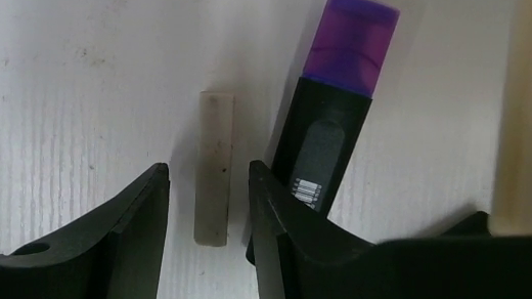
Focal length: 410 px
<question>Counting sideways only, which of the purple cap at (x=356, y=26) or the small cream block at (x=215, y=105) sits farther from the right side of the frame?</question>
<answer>the small cream block</answer>
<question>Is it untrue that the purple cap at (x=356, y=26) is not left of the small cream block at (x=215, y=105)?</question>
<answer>no</answer>
